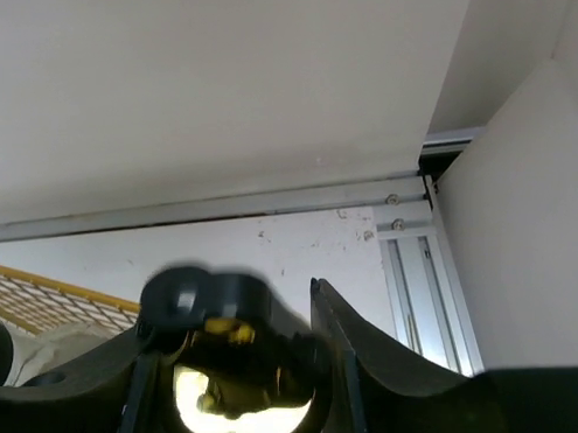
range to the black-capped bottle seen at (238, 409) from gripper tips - 5.2 cm
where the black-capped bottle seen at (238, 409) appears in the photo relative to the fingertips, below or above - below
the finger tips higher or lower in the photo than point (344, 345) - higher
